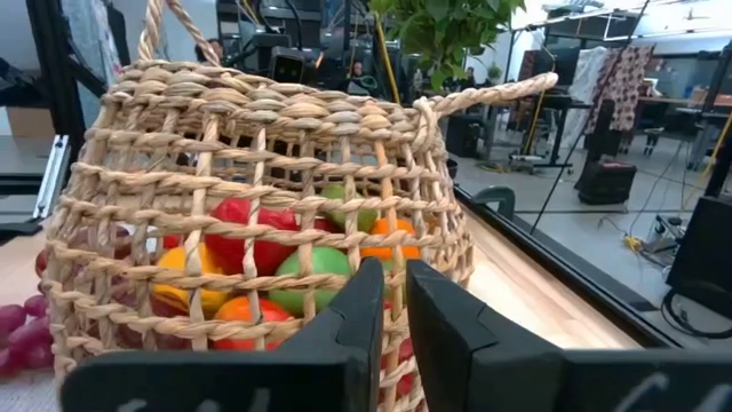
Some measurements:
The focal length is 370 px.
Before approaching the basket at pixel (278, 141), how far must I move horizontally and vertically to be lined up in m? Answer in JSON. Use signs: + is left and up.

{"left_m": 0.057, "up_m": 0.019}

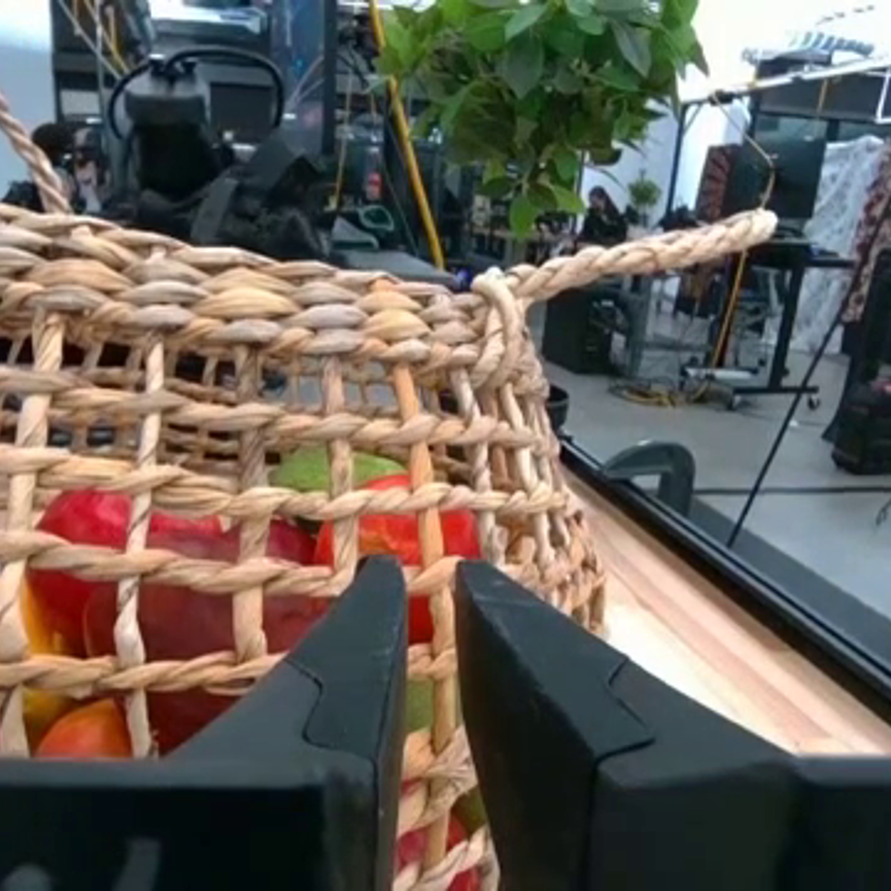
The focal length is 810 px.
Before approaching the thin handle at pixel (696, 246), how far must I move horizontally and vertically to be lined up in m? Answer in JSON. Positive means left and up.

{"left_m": -0.109, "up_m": 0.023}

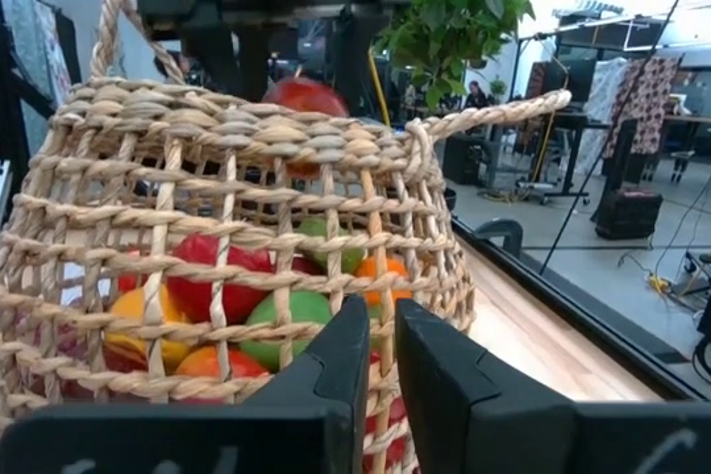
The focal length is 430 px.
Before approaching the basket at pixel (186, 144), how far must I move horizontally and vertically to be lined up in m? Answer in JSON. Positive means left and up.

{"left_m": 0.082, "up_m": 0.029}

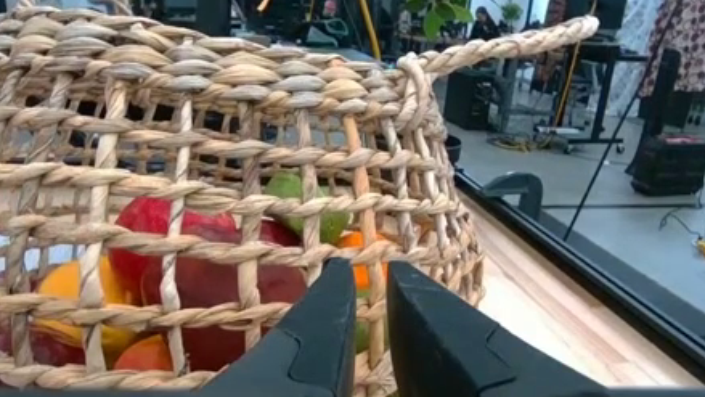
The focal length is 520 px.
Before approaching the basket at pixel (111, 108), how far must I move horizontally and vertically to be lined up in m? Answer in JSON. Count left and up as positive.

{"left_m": 0.088, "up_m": 0.017}

